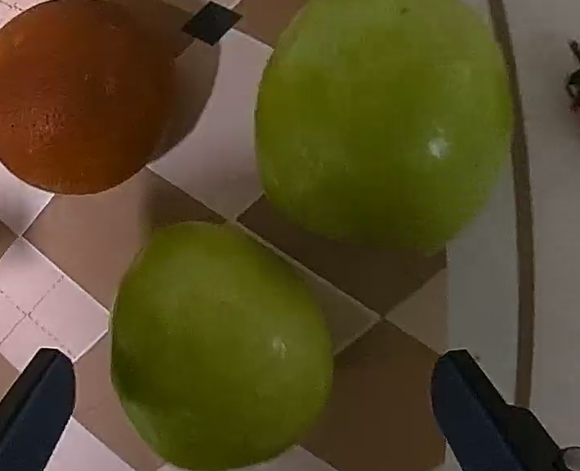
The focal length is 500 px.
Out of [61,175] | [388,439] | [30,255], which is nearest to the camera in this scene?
[61,175]

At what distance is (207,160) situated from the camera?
0.146 m

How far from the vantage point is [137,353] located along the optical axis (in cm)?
10.5

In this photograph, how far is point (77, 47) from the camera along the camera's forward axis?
102 mm

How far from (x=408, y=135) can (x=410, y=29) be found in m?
0.021

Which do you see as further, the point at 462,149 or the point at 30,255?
the point at 30,255

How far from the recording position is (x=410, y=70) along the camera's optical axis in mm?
84

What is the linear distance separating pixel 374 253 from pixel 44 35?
0.102 m

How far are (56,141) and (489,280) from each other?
116mm

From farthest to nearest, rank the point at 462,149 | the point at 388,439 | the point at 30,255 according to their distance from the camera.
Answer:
1. the point at 30,255
2. the point at 388,439
3. the point at 462,149

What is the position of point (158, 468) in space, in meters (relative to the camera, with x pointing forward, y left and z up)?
(0.160, 0.045, -0.083)

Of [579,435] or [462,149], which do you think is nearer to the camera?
[462,149]

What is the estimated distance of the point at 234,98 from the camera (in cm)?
14.3

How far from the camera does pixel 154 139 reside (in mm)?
125

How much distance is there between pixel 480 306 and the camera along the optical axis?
0.432 feet

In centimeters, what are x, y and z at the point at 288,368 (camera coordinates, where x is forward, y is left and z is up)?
(10.3, 0.0, -2.8)

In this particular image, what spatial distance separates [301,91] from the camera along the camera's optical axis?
8.9 cm

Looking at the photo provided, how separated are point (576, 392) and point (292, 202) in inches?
4.07

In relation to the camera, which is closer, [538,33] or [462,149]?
[462,149]

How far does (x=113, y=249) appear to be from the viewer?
0.513 feet

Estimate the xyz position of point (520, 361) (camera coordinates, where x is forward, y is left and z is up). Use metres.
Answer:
(0.130, -0.066, -0.036)

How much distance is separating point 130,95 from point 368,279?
0.259 ft
